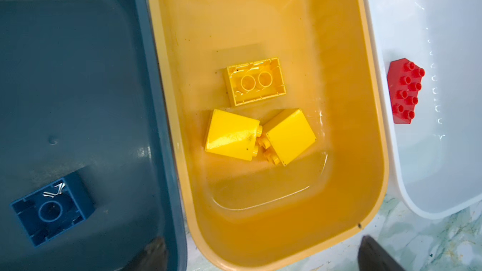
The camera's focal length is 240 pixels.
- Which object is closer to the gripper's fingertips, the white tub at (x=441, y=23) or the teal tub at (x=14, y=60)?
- The teal tub
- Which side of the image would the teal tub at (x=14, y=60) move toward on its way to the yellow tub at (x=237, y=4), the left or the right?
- Right
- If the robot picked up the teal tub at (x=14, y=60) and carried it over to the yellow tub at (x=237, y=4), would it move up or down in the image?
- Up
